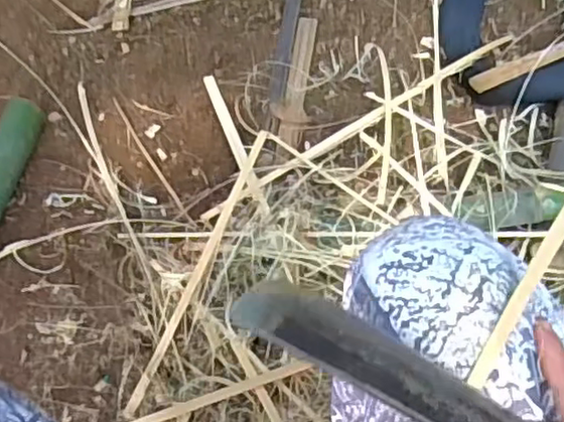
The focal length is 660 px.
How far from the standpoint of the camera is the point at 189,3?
1.05m

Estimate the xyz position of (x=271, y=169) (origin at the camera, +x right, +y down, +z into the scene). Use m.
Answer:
(-0.013, -0.056, 0.904)

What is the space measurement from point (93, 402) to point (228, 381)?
0.540 feet

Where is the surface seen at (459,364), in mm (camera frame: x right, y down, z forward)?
(98, 84, 356)

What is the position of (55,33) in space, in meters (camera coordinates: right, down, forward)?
(-0.354, -0.278, 1.058)

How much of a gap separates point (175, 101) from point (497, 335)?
72.3 centimetres

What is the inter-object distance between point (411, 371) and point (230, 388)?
0.48 meters

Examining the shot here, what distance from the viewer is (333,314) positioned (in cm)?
32.5

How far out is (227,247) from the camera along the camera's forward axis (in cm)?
84.7

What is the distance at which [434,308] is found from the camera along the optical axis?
36.0 cm

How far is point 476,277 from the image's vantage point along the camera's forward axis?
366 millimetres

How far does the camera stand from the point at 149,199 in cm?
92.2

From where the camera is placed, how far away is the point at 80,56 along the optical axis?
1.03m

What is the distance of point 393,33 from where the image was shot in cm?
103.6

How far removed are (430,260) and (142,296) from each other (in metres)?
0.55

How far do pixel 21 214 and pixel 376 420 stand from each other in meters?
0.69

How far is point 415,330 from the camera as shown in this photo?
14.23 inches

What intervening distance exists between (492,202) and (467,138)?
0.12 meters
